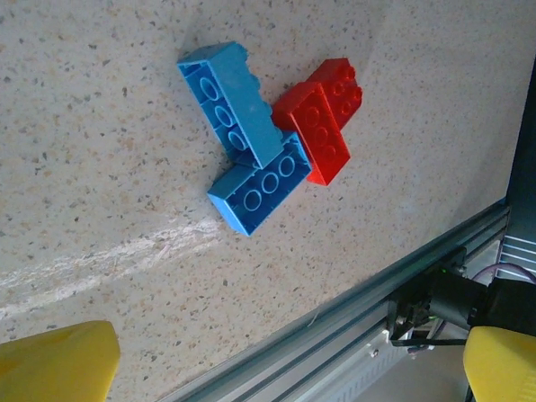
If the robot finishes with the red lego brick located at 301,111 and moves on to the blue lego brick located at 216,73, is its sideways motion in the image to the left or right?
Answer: left
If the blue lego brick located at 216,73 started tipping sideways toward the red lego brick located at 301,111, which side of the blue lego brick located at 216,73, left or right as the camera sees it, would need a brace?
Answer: right
